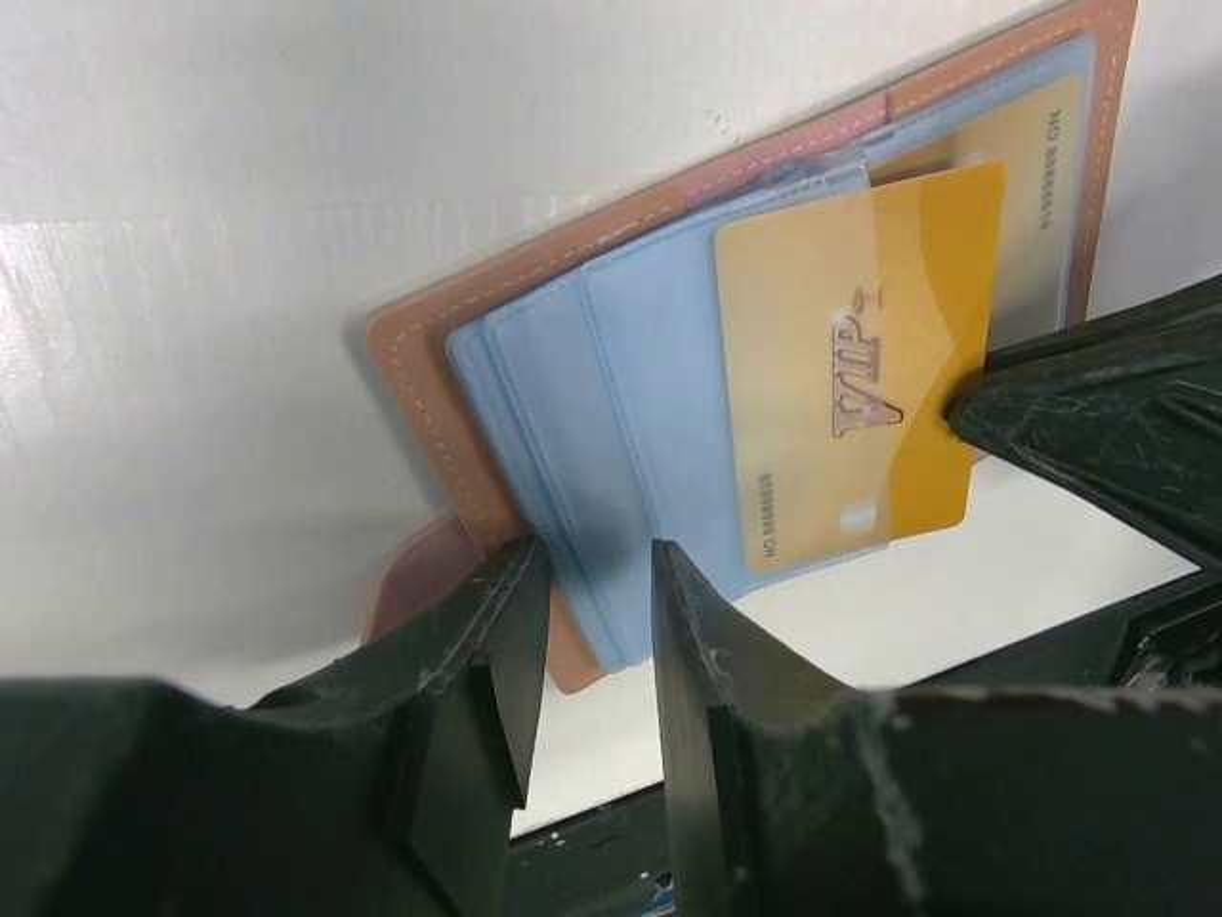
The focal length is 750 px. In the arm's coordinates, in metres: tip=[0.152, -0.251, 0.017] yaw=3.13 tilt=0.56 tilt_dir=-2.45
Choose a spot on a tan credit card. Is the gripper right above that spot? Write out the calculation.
Tan credit card: pixel (854, 295)
Going straight down, the gripper lands at: (589, 537)
Error right in the picture: about 0.051 m
Error up in the picture: about 0.047 m
Picture right, in the arm's axes = (cos(yaw), sin(yaw)) = (cos(3.13), sin(3.13)) = (-1.000, 0.012)
Picture up, in the arm's axes = (-sin(yaw), cos(yaw)) = (-0.012, -1.000)
Move = error right * picture right + error up * picture up = 0.051 * (-1.000, 0.012) + 0.047 * (-0.012, -1.000) = (-0.052, -0.046) m
Goal = tip + move = (0.152, -0.251) + (-0.052, -0.046) = (0.100, -0.297) m
Distance to move = sqrt((-0.052)^2 + (-0.046)^2) = 0.069 m
Lined up (within 0.02 m)? 0.069 >= 0.02, so no
